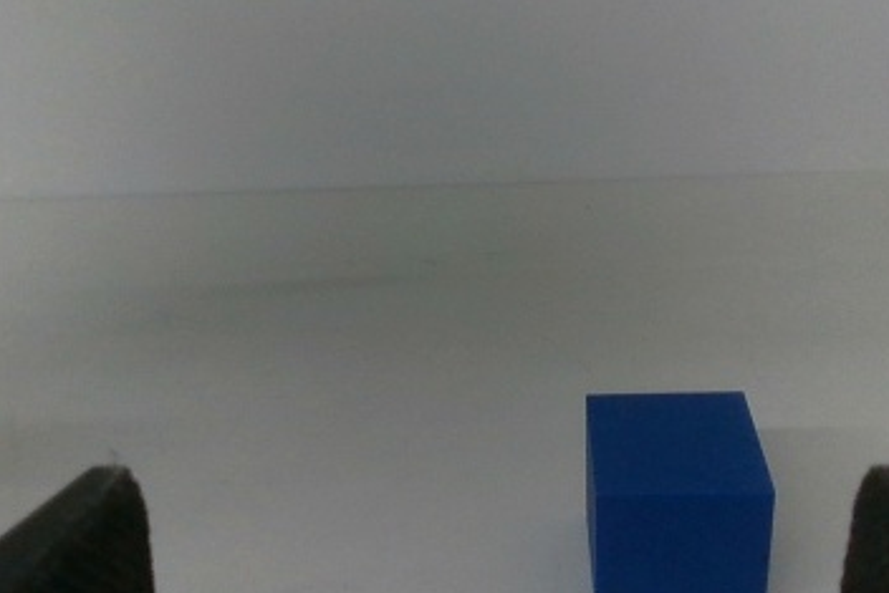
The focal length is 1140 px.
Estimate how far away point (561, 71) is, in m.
0.63
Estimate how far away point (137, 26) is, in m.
0.63
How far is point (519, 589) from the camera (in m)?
0.37
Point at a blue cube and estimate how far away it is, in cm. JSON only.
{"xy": [680, 485], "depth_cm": 32.1}
